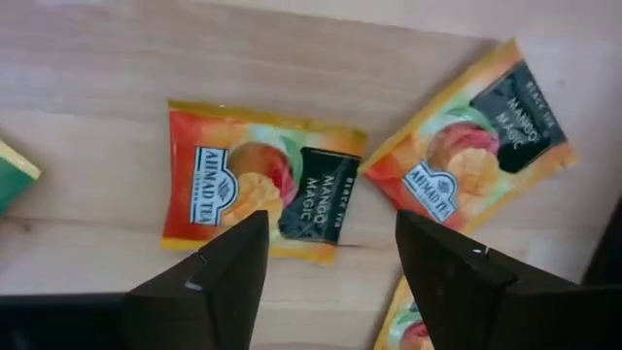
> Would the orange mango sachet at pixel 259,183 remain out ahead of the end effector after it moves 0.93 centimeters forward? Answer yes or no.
Yes.
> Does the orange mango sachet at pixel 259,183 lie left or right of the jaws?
Left.
